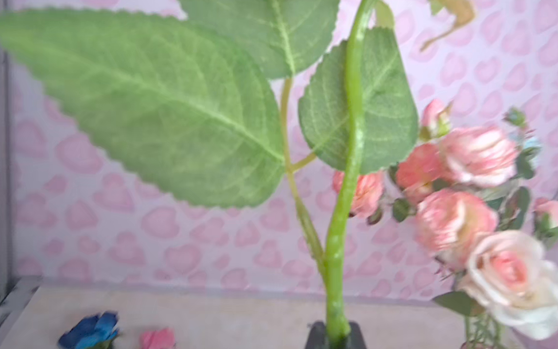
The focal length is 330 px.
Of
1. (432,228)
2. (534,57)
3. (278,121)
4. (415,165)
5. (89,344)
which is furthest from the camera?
(534,57)

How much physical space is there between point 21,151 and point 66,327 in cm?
28.1

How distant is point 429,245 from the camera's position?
0.311m

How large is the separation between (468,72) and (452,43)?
0.074m

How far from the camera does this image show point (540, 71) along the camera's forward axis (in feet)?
2.043

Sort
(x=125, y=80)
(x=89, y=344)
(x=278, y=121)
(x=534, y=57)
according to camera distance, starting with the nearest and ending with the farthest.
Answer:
(x=125, y=80), (x=278, y=121), (x=89, y=344), (x=534, y=57)

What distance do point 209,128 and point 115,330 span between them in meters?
0.621

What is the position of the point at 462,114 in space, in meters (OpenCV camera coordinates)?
(0.404, -0.123, 0.661)

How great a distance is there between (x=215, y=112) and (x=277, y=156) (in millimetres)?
19

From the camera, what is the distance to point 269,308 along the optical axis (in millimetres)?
742

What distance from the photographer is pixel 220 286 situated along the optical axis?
779mm

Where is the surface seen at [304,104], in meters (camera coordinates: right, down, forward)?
(0.008, -0.019, 0.095)

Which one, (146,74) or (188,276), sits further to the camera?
(188,276)

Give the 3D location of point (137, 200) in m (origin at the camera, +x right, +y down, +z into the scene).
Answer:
(-0.256, 0.042, 0.669)

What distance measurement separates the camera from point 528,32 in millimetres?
588

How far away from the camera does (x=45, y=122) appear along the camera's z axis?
23.30 inches

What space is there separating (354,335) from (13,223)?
74.4 centimetres

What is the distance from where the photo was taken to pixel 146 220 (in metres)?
0.690

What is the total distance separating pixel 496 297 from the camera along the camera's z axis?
249mm

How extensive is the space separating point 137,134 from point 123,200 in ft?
2.133

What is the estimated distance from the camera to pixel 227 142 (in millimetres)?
79

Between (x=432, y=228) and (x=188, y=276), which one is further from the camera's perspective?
(x=188, y=276)

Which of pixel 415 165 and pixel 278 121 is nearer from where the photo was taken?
pixel 278 121
